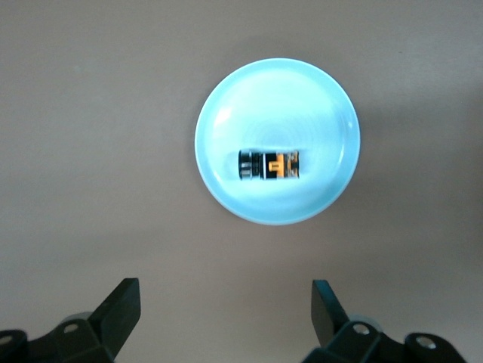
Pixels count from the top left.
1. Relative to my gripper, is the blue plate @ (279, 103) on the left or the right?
right
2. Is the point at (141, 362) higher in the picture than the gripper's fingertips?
no
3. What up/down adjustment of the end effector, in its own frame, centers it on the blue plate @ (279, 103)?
139 millimeters up
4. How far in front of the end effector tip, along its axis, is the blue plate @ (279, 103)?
181 millimeters
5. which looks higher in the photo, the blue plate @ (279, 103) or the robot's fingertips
the blue plate @ (279, 103)
